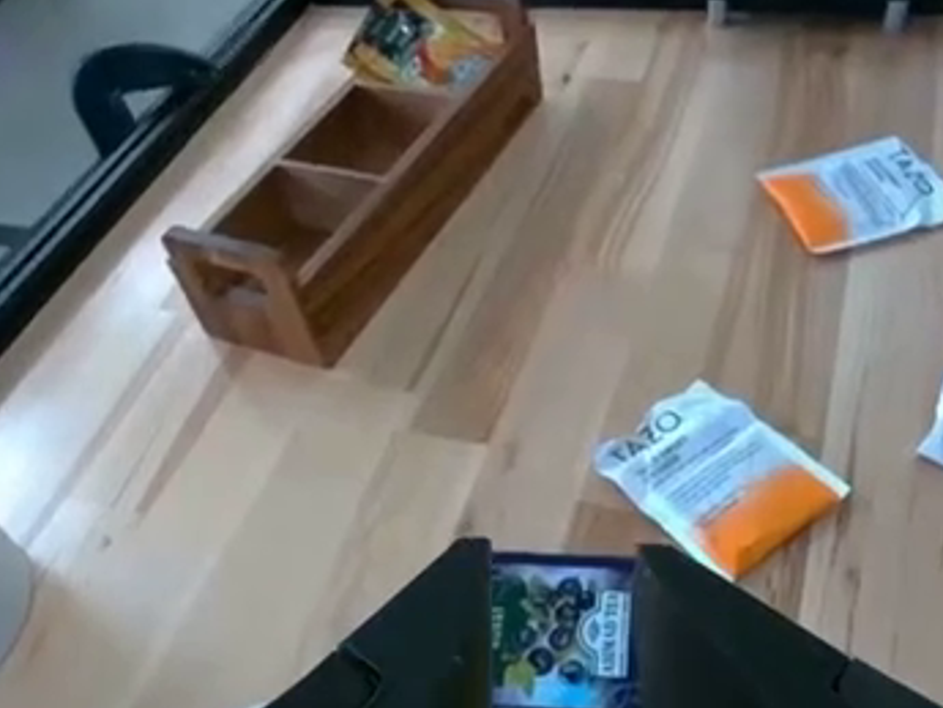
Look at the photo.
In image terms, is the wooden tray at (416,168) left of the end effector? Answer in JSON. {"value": true}
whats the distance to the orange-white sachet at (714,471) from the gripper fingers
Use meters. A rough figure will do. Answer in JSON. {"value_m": 0.25}
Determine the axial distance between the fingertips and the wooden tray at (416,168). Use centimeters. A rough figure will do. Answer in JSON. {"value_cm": 36}
